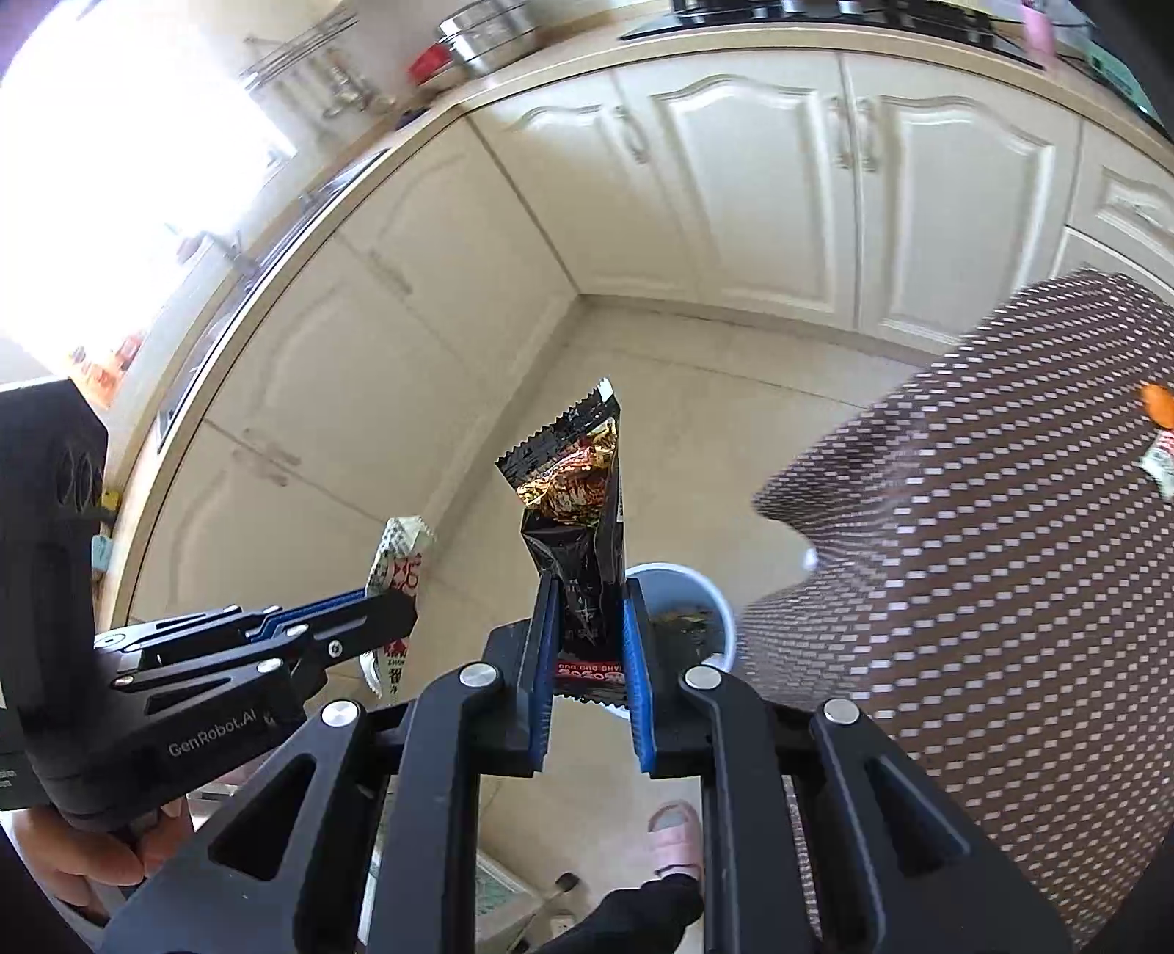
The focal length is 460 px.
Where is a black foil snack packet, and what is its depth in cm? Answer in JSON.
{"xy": [564, 472], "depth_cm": 12.9}
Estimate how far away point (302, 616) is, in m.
0.120
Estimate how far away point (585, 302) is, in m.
1.385
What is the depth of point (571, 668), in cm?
11.9
